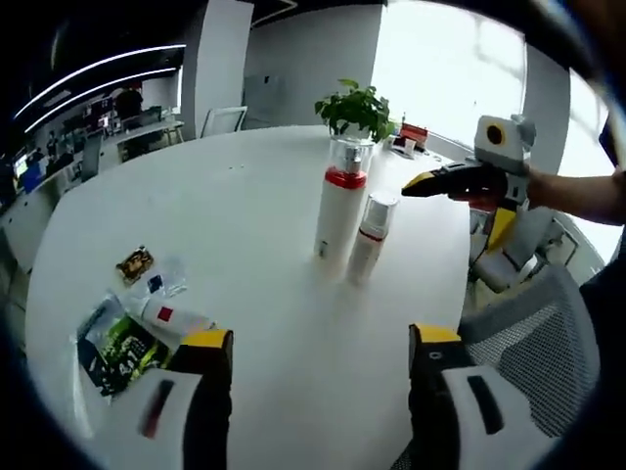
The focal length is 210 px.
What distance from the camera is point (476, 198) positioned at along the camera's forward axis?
0.200 m

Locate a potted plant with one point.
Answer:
[357, 108]

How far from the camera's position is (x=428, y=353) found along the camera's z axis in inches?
2.89

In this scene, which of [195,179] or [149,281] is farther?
[195,179]

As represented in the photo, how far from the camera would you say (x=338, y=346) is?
190 mm

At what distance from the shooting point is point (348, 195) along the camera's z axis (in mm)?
208

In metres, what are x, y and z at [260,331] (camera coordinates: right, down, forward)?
(-0.058, 0.101, 0.192)

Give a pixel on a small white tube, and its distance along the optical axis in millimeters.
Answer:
(167,315), 152 millimeters

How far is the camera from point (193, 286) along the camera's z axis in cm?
21.8

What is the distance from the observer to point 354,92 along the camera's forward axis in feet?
2.596

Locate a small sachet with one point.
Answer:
[134, 262]

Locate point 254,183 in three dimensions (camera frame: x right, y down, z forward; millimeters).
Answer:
(-146, -119, 462)

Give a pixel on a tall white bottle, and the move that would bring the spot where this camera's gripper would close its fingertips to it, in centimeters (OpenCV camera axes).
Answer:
[339, 211], offset (2.8, -7.5, 9.7)

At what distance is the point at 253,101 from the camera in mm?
2968

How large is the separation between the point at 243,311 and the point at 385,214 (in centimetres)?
18.2

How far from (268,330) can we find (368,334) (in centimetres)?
10.8

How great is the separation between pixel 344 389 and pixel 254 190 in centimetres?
40.4

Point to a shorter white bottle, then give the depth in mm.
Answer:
(371, 235), 204 mm

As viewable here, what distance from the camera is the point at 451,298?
25.0 cm

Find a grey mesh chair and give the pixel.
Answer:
(527, 333)

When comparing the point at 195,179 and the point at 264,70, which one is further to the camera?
the point at 264,70

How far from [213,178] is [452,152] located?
227.9 cm

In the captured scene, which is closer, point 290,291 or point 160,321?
point 160,321
